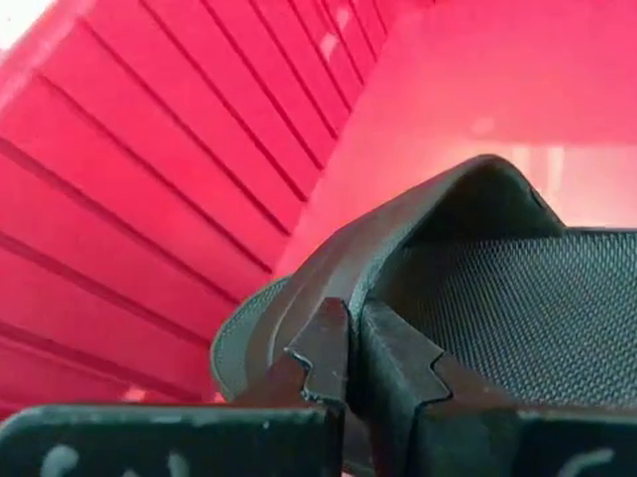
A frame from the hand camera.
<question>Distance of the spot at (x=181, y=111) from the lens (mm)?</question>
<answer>Its depth is about 239 millimetres.</answer>
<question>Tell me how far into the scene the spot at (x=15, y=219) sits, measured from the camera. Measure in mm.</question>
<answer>It's about 179 millimetres away.</answer>
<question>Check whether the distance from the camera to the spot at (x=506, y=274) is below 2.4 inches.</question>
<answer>Nope</answer>
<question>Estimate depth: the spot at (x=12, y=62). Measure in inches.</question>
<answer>I'd estimate 6.8 inches.</answer>
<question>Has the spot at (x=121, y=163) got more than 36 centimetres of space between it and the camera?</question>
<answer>Nope</answer>
